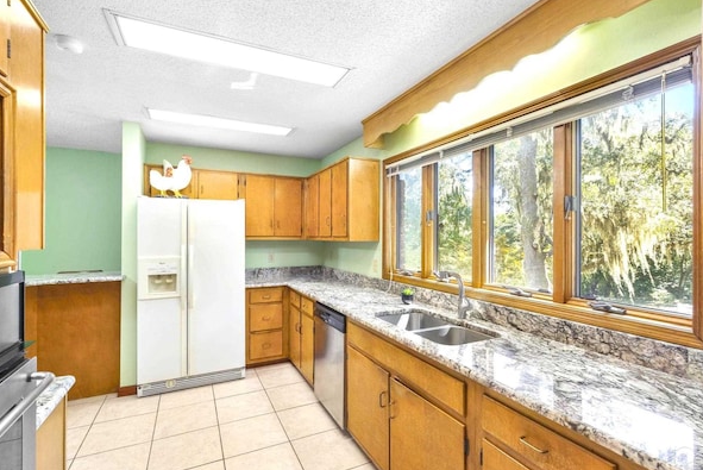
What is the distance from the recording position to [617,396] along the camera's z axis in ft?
3.52

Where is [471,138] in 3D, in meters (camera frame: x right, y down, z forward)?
(0.79, -0.64, 2.16)

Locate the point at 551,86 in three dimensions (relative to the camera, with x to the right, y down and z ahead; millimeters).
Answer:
(1034, -770, 1689)

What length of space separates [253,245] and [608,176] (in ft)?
12.2

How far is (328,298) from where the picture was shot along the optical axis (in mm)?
2833

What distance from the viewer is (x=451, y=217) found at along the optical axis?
254 centimetres

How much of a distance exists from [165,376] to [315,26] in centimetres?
317

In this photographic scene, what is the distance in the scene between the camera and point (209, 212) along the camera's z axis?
324cm

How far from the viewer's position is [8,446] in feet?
2.82

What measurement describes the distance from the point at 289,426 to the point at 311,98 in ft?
8.32

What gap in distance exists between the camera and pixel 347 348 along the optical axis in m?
2.35

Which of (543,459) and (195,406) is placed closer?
(543,459)

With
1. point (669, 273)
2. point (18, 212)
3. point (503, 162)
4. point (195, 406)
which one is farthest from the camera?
point (195, 406)

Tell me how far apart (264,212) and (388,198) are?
171 centimetres

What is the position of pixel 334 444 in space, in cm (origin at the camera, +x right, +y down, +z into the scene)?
(-12, 146, 231)

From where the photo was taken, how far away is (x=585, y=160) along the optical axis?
1635 millimetres

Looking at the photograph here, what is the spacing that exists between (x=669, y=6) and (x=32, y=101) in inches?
92.2

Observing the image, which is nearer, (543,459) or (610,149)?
(543,459)

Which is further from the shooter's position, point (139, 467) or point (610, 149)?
point (139, 467)

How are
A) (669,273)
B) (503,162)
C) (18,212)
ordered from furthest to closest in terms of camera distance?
(503,162) → (669,273) → (18,212)

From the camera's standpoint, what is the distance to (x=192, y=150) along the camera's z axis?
3.96 metres

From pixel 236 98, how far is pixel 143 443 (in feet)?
8.54

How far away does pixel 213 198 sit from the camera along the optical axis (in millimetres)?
3822
